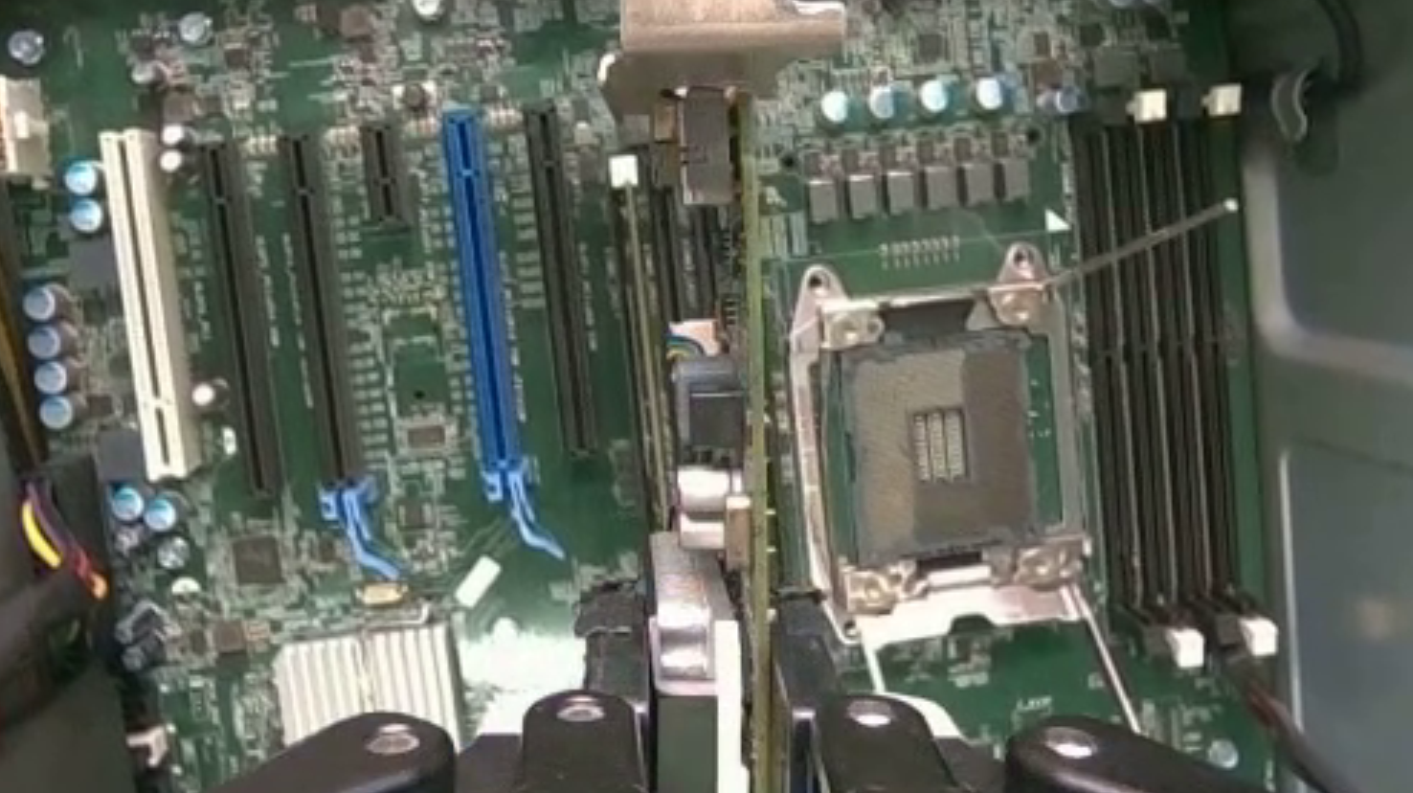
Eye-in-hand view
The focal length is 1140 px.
> Sorting detections by x descending, would the CPU socket located at <940, 492> come after or before an object sitting exactly at the image centre?
Before
> To move the CPU socket located at <940, 492> farther from the middle of the picture, which way would it have to go, left or right?
Right
